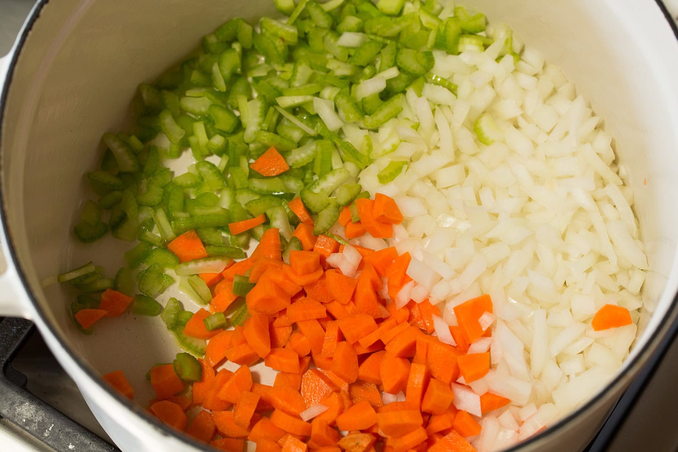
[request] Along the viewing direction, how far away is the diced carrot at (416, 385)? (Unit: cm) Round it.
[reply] 30
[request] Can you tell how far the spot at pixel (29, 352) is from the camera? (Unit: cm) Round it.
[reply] 33
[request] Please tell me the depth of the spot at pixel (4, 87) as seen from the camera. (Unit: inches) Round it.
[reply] 11
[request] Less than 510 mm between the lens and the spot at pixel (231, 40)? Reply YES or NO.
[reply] YES
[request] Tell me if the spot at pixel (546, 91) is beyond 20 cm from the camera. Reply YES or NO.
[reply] YES
